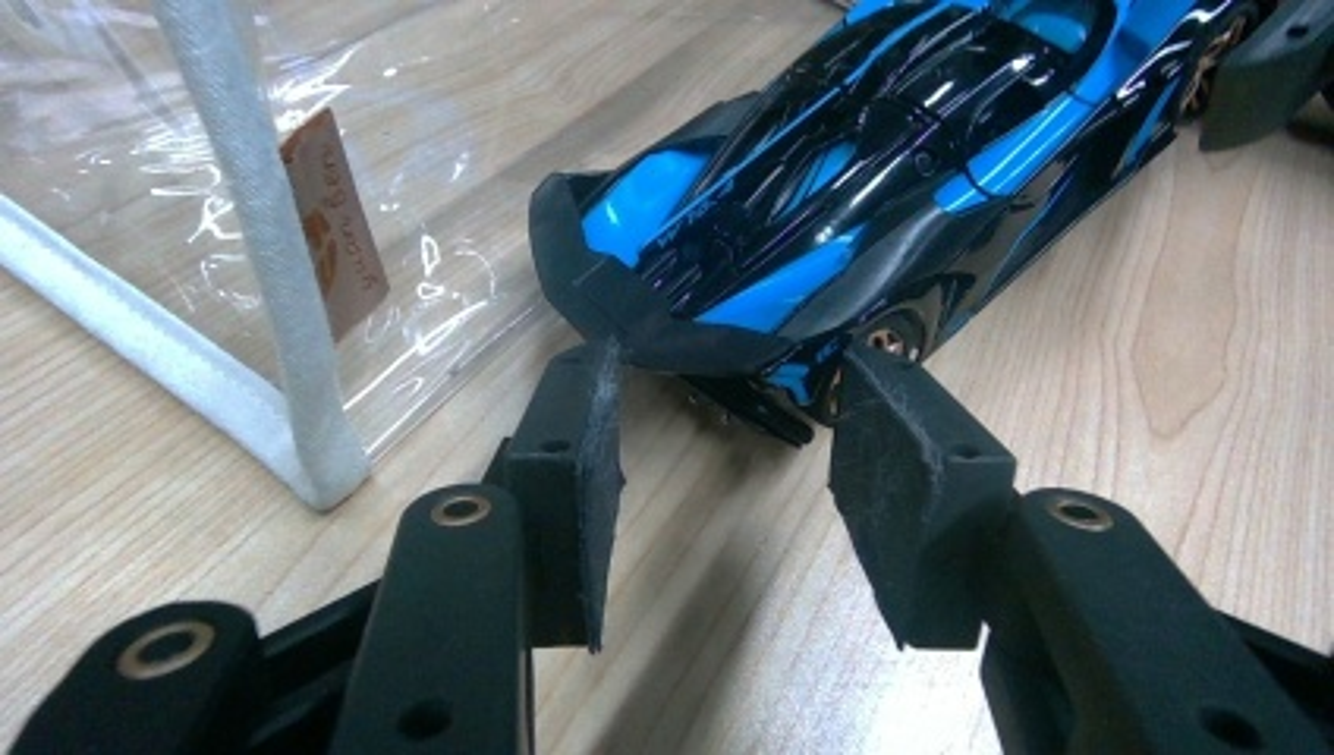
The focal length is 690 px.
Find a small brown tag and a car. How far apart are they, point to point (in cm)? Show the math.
Small brown tag: at (344, 259), depth ~ 10.3 cm
Car: at (835, 212), depth ~ 10.4 cm
Offset across the image ~ 7.5 cm
Depth offset = 10.4 - 10.3 = 0.1 cm
Straight-line distance = sqrt(offset across the image**2 + depth offset**2) = sqrt(7.5**2 + 0.1**2) = 7.5 cm
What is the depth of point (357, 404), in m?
0.13
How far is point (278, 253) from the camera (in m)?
0.08
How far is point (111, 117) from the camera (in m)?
0.17
